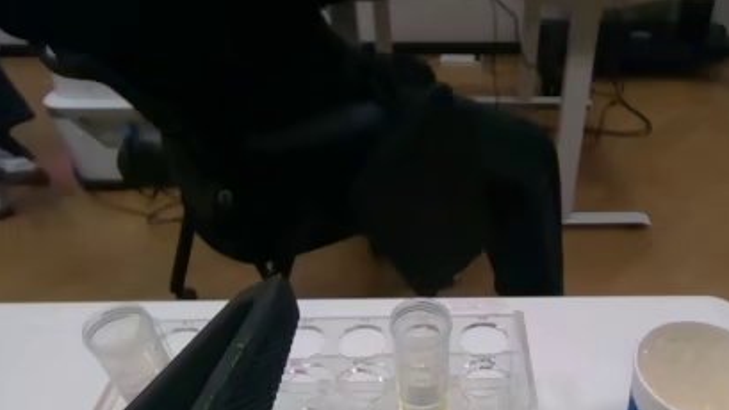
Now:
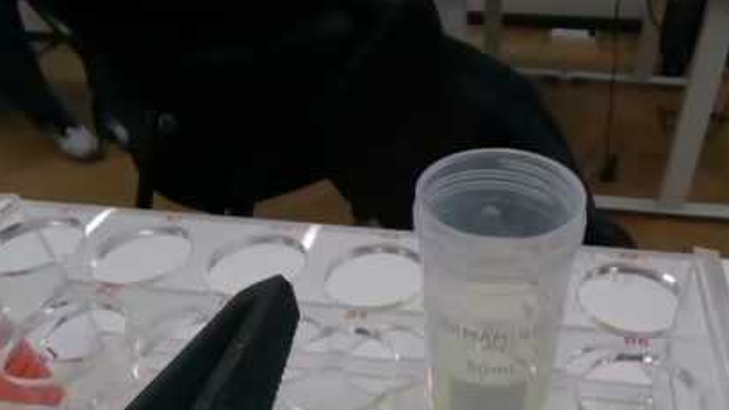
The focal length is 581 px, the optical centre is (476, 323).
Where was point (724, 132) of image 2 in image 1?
[601, 145]
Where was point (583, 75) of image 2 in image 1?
[473, 99]
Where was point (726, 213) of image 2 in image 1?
[605, 218]
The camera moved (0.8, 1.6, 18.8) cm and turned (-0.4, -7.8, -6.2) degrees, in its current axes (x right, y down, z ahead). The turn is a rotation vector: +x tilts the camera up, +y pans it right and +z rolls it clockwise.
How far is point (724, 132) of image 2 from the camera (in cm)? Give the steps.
In image 1: (601, 145)
Lens distortion: small
With the camera's turn undone = (601, 145) rotated by (0.4, 7.8, 6.2) degrees = (707, 153)
Disparity in y = 153 - 132 = 21 px
Pixels from centre = 153 - 323 = -170 px
Depth = (focal length * move down - pixels from centre * move ahead) / disparity = (581 * 1.6 - (-170) * 18.8) / 21 = (929.6 - (-3196)) / 21 = 4125.6 / 21 = 196.5 cm
